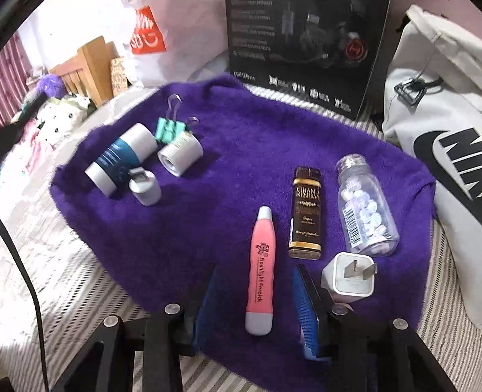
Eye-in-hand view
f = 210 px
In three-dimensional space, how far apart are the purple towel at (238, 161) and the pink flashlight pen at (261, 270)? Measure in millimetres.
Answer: ~107 millimetres
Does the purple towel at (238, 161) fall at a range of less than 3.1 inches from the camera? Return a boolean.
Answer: false
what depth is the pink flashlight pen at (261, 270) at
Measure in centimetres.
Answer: ~12.4 centimetres
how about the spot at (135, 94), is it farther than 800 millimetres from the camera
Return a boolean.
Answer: false
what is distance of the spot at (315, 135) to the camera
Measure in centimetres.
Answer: ~19.1 centimetres
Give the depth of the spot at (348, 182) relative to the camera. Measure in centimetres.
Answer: ~14.7 centimetres
